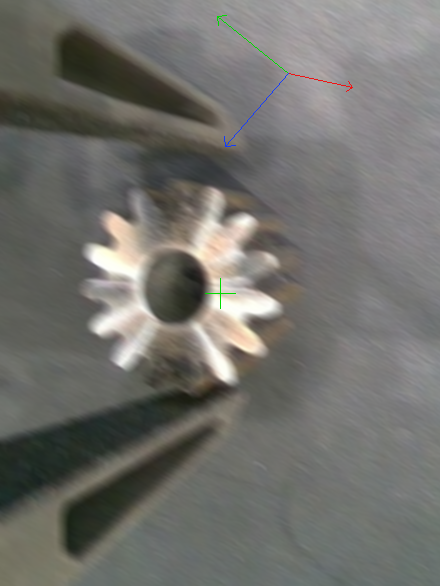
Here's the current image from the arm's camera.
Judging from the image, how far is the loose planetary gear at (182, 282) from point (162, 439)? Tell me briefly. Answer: ~3.0 cm
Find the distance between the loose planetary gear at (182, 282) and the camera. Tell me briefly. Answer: It's 11.2 cm away.
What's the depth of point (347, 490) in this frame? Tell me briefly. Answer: About 12.8 cm.
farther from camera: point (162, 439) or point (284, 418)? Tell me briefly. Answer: Point (284, 418) is further away.
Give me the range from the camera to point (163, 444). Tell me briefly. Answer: Roughly 9.8 cm from the viewpoint.
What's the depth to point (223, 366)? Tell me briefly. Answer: Its depth is about 10.6 cm.
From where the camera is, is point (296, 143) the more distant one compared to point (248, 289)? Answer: yes
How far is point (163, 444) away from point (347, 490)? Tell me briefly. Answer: About 5.1 cm apart.
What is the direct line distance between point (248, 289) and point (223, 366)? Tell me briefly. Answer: 1.6 cm or so.
